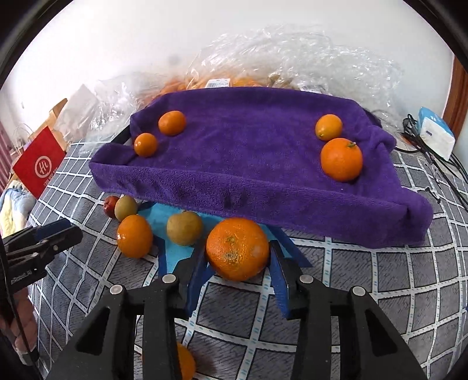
* **the large orange seen at (237, 248) width (real):** 3.8 centimeters.
* **nearer item, the purple towel seen at (251, 163) vs the large orange seen at (237, 248):** The large orange.
* **the purple towel seen at (251, 163) → the large orange seen at (237, 248) length:** 10.0 centimeters.
